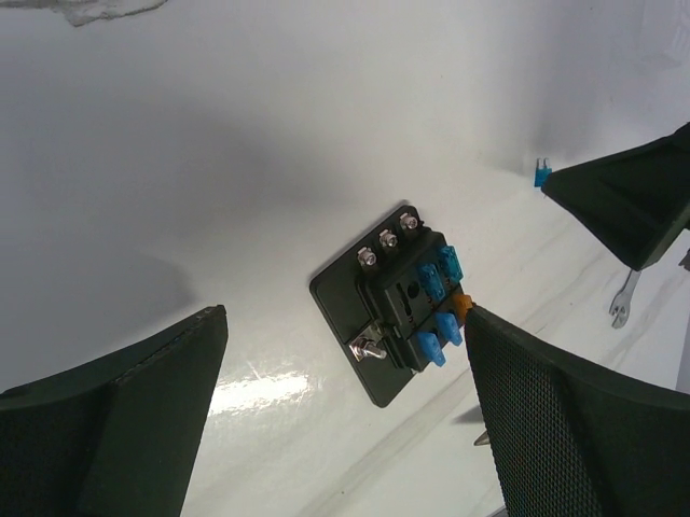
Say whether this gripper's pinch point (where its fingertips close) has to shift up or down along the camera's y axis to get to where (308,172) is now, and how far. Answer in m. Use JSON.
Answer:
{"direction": "up", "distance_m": 0.057}

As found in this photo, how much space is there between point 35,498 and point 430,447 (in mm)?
234

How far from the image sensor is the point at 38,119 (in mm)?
127

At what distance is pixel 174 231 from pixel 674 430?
0.489 ft

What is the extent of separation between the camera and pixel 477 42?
0.810 ft

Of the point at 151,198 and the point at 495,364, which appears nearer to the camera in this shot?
the point at 495,364

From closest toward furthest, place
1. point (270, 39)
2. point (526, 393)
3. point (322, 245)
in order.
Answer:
point (526, 393) → point (270, 39) → point (322, 245)

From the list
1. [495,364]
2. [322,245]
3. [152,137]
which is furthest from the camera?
[322,245]

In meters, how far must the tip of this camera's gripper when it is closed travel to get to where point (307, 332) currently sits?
0.048

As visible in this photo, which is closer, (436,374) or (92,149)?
(92,149)

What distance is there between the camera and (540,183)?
11.45 inches

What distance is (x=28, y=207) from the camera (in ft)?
0.419

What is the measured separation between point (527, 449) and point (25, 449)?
0.098m

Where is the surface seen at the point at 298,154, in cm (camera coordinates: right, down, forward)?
(-2.0, -4.6, 18.3)

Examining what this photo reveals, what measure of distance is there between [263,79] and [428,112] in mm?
99

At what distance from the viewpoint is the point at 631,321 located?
0.442 metres

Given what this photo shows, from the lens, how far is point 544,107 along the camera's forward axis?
300 mm

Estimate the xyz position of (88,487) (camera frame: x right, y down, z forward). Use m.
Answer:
(-0.045, 0.040, 0.073)

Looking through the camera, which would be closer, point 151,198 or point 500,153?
point 151,198

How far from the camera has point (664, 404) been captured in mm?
64

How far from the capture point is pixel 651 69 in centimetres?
40.3

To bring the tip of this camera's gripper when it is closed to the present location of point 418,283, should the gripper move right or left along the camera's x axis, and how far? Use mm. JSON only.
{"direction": "right", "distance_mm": 42}

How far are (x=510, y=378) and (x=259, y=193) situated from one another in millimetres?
117

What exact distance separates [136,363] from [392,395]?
6.05 inches

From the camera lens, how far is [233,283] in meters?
0.170

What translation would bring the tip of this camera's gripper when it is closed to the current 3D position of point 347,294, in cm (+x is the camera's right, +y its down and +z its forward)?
(0.8, -0.2, 4.5)

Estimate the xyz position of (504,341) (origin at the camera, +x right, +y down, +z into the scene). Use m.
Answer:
(0.043, 0.022, 0.112)
